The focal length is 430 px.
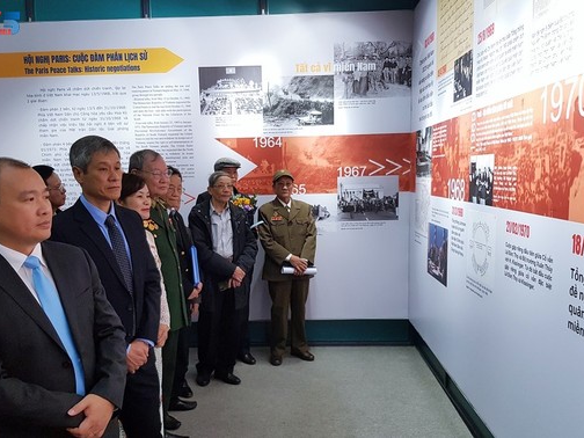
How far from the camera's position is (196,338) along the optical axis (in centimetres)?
413

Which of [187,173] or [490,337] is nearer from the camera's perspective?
[490,337]

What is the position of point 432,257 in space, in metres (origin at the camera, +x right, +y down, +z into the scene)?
(1.06, 0.29, 3.30)

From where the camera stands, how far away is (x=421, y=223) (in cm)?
365

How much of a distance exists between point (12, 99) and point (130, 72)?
111 cm

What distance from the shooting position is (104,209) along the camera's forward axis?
1819 mm

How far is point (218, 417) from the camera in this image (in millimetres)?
2871

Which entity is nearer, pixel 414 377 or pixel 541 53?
pixel 541 53

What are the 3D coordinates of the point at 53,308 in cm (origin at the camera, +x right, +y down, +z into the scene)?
(-69, 26, 124)

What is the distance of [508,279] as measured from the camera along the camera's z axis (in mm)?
2145

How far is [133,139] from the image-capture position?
13.0ft

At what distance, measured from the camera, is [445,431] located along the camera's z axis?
2.68 meters

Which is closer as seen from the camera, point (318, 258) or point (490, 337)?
point (490, 337)

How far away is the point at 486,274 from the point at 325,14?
8.83 ft

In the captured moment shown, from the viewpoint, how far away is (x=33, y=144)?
3.94m

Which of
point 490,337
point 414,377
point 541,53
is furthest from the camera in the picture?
point 414,377

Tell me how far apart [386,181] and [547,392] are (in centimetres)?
244

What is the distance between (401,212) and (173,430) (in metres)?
2.59

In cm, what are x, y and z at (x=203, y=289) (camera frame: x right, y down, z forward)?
(-68, 54, 334)

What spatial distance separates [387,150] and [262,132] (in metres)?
1.15

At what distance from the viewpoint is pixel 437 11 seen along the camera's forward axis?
3188 mm

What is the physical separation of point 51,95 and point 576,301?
4186mm

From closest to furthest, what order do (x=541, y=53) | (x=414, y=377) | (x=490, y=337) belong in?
(x=541, y=53) < (x=490, y=337) < (x=414, y=377)
